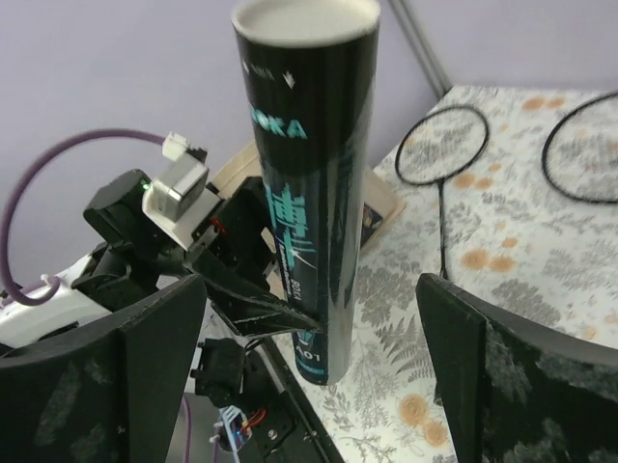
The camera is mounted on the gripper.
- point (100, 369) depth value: 0.08 metres
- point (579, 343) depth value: 0.08 metres
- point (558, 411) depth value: 0.06 metres
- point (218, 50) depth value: 0.70 metres
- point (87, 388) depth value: 0.07 metres
